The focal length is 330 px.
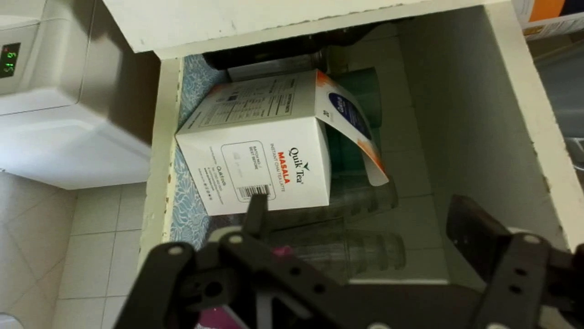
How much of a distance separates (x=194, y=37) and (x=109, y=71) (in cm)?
14.6

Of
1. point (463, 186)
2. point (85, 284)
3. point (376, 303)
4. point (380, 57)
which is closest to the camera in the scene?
point (376, 303)

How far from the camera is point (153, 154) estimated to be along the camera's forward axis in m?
0.293

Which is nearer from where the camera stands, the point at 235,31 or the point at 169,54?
the point at 235,31

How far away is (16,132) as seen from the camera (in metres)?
0.369

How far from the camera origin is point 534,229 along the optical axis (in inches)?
9.87

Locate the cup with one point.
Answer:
(218, 319)

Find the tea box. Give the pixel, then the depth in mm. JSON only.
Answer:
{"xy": [260, 160], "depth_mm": 301}

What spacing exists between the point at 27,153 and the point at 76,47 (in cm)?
18.8

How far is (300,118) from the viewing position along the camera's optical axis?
27.9 centimetres

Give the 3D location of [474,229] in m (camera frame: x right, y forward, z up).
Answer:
(0.074, 0.137, -0.026)

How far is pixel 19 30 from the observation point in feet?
1.068

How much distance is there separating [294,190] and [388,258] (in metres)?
0.234

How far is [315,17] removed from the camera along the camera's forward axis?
0.878 ft

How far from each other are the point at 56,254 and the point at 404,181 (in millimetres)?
601

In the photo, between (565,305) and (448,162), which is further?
(448,162)

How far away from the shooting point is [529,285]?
0.085m

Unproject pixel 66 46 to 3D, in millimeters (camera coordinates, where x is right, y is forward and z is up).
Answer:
(-214, 315, 112)

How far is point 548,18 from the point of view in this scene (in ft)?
1.168
